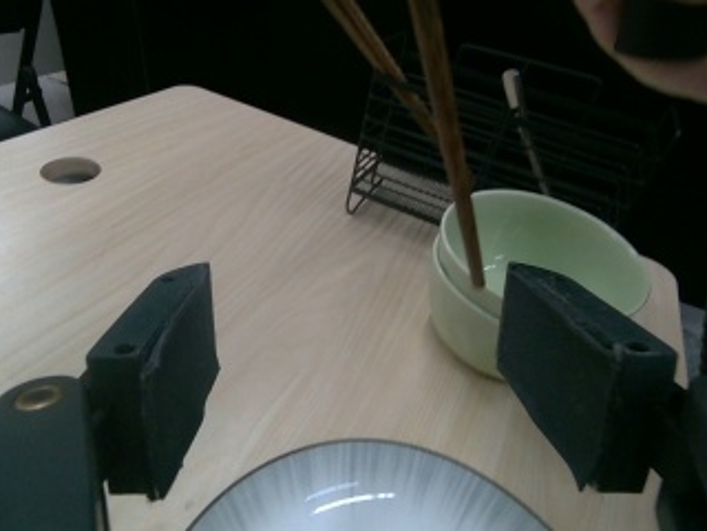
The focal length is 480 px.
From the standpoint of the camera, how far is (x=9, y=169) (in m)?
0.391

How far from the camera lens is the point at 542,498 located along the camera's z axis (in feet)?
0.864

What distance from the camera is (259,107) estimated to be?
1.323 metres

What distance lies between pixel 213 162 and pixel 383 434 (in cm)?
32.0

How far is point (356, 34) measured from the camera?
1.101 ft

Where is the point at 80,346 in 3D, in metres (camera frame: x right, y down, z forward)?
(-0.163, 0.048, 0.271)

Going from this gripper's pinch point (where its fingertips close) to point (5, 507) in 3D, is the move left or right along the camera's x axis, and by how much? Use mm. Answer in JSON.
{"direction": "left", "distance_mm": 34}

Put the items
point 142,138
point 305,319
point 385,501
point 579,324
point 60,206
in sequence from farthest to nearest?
point 142,138 > point 60,206 > point 305,319 > point 385,501 > point 579,324

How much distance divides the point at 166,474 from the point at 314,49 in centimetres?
122.3

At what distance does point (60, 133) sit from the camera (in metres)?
0.454

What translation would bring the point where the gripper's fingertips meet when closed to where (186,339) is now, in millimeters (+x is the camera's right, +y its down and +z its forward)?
(-28, 5, -33)

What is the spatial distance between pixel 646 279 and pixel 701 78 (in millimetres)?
171

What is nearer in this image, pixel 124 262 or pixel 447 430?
pixel 447 430

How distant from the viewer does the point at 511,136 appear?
1.237 ft

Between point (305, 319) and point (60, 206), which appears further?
point (60, 206)

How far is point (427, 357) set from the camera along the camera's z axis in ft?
1.069

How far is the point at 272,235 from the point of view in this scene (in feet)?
1.295

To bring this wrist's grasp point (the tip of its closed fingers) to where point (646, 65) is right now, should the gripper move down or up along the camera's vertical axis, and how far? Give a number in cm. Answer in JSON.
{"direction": "up", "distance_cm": 6.5}

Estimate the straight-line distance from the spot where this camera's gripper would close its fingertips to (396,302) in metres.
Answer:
0.252

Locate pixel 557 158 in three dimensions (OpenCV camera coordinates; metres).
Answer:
(0.144, -0.076, 0.352)

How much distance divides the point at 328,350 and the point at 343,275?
0.257 feet

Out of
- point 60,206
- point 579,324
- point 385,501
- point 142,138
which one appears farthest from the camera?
point 142,138

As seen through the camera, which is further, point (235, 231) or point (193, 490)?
point (235, 231)

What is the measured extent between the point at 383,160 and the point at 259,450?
332 mm

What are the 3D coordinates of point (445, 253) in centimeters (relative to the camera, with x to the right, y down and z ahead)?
(5.3, -0.7, 28.6)

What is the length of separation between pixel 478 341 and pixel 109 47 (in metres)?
1.454

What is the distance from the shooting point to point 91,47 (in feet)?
4.228
